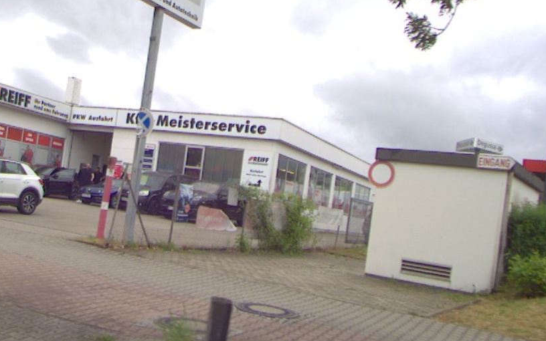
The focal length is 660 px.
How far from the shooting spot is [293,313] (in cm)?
855

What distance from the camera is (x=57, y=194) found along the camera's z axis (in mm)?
28531

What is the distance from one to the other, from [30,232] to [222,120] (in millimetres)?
17366

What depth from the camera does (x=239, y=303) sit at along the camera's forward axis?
8776 millimetres

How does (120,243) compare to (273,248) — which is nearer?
(120,243)

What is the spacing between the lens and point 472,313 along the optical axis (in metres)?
11.6

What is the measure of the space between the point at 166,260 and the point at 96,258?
155cm

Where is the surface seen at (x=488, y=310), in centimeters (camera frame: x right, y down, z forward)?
(356, 229, 1210)

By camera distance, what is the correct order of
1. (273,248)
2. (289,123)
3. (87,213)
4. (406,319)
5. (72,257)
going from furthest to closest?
(289,123), (87,213), (273,248), (72,257), (406,319)

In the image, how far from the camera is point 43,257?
10124 mm

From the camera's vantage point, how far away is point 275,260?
15.9 metres

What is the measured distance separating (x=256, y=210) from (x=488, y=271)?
5552 mm

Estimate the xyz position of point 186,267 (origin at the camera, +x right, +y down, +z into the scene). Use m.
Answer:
(-1.54, 1.65, 11.63)

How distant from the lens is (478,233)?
1427 centimetres

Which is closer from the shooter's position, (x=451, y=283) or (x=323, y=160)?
(x=451, y=283)

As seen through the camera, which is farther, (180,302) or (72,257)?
(72,257)

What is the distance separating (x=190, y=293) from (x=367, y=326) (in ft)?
7.72

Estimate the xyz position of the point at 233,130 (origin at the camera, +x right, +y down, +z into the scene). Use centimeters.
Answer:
(-183, -176, 2988)

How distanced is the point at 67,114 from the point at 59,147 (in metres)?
1.78

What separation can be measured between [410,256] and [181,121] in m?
18.0

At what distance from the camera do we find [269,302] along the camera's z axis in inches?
364

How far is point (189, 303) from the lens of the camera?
8485 millimetres

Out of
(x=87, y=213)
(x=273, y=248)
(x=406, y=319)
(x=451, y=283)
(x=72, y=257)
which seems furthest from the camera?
(x=87, y=213)
